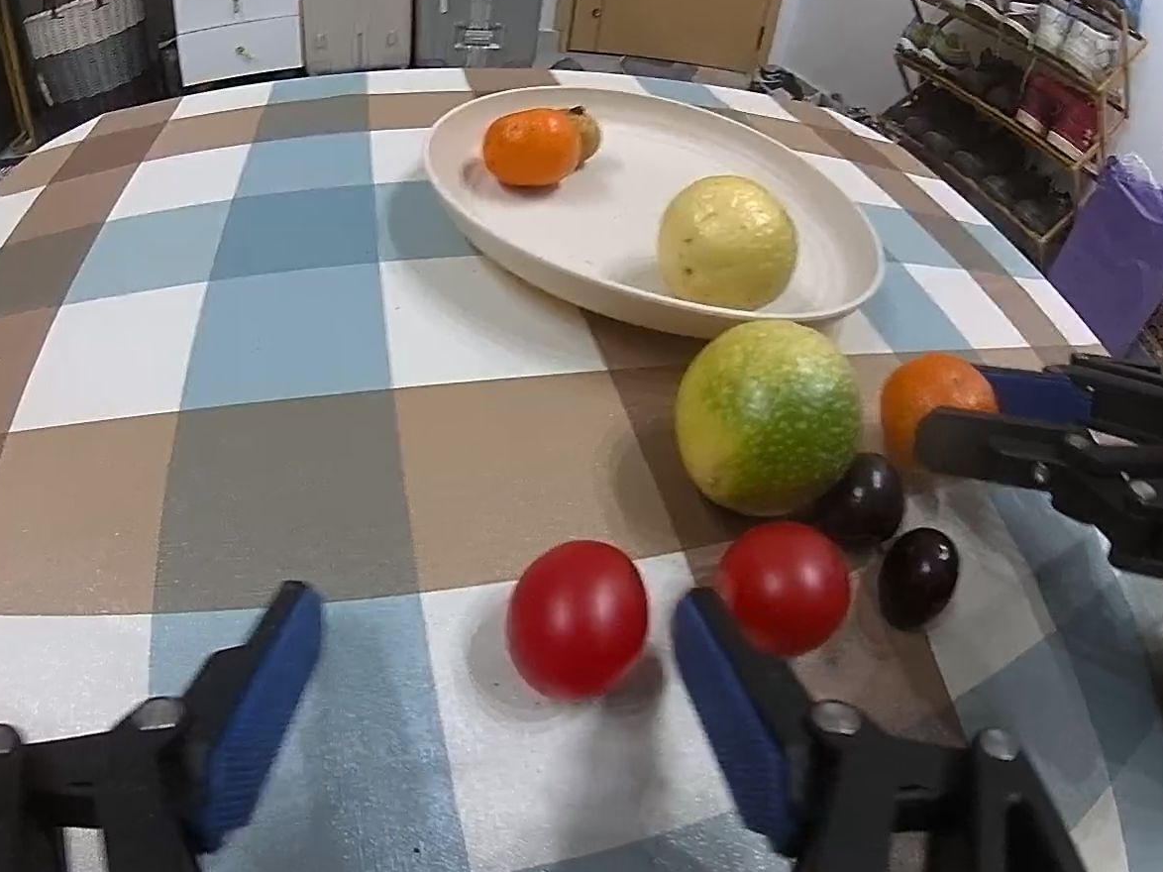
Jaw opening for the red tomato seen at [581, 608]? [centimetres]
~3.0 centimetres.
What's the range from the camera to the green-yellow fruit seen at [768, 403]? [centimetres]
~14.0 centimetres.
